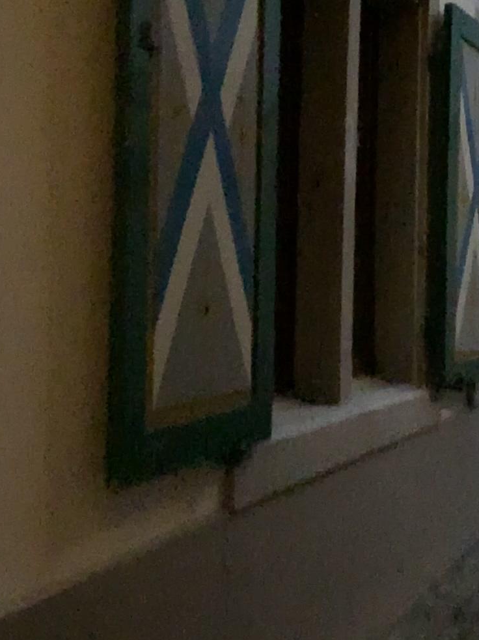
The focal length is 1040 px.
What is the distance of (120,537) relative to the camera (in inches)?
86.6

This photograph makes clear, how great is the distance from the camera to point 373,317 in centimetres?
424

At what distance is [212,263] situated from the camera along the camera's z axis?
2405mm

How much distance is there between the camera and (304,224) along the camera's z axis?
349 centimetres

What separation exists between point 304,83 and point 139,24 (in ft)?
4.93

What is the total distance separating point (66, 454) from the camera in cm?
202

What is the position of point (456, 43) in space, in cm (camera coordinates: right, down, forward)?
(87, -111, 418)

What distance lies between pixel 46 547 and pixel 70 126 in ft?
2.63

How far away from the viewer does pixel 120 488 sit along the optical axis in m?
2.19

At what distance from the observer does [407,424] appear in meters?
3.86

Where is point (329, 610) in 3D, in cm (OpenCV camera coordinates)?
(28, 90, 324)

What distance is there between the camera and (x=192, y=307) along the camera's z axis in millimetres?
2348

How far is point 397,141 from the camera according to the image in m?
4.26

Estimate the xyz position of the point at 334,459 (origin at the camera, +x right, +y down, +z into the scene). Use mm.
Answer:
(295, 432, 3253)
